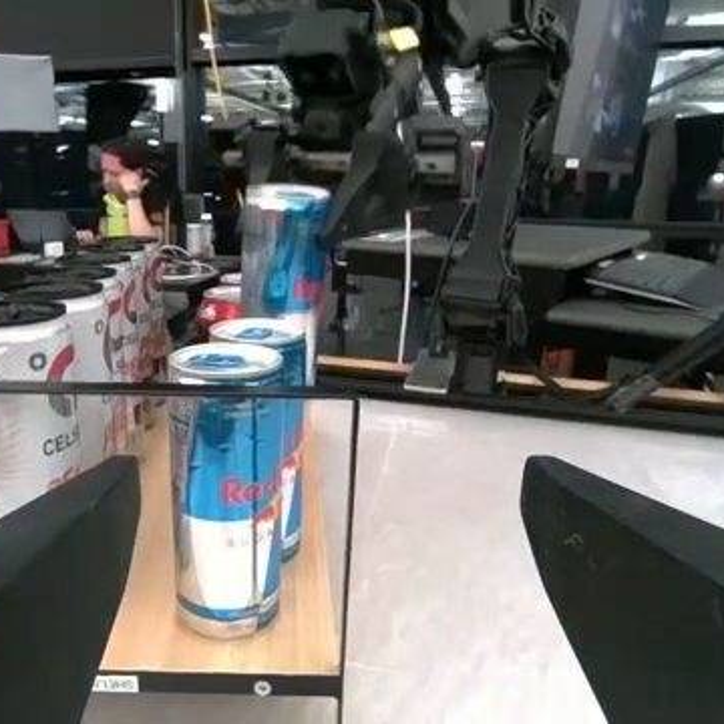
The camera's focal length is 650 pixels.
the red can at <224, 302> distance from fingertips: 41 cm
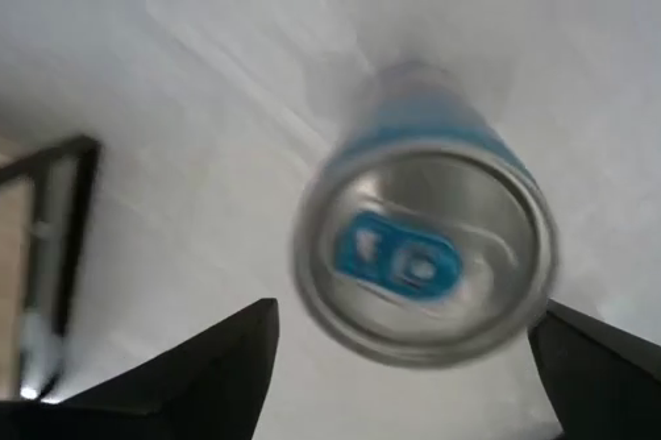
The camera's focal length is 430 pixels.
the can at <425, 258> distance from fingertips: 3 cm
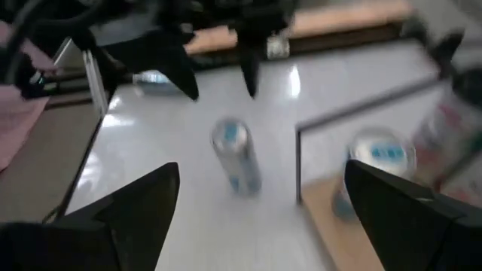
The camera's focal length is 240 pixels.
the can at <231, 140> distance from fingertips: 19 cm
